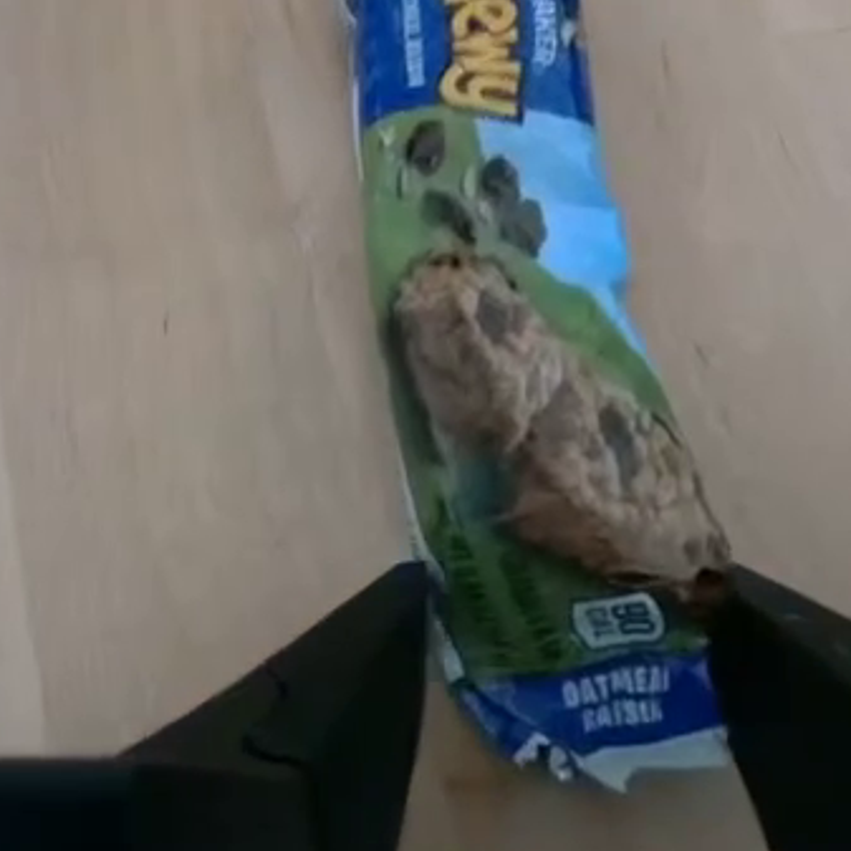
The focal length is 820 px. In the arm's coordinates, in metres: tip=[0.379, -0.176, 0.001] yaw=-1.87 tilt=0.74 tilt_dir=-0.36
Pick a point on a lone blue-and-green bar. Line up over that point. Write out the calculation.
Lone blue-and-green bar: pixel (526, 374)
Where the gripper would land: (568, 592)
Gap right in the image ≈ -0.008 m
Gap up in the image ≈ 0.022 m
Image right, in the arm's axes = (cos(yaw), sin(yaw)) = (cos(-1.87), sin(-1.87)) = (-0.295, -0.956)
Image up, in the arm's axes = (-sin(yaw), cos(yaw)) = (0.956, -0.295)
Move = gap right × image right + gap up × image up = -0.008 × (-0.295, -0.956) + 0.022 × (0.956, -0.295) = (0.023, 0.001) m
Goal = tip + move = (0.379, -0.176) + (0.023, 0.001) = (0.402, -0.175) m
Length of the move = √(0.023² + 0.001²) = 0.023 m
Lined up to begin with (within 0.02 m)? 0.023 ≥ 0.02, so no
